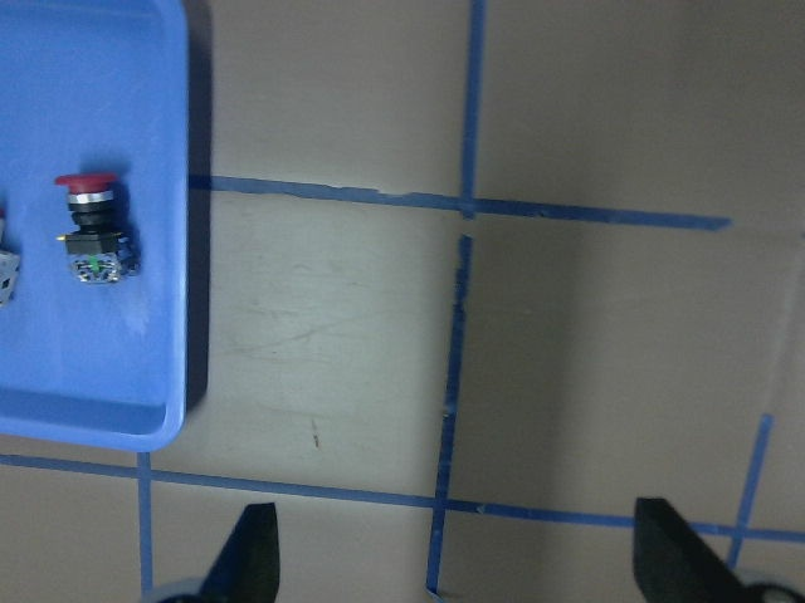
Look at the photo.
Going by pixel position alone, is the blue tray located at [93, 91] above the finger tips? yes
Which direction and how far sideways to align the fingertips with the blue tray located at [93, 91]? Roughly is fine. 8 inches to the left
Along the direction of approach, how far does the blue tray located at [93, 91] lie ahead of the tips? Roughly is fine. 9 inches
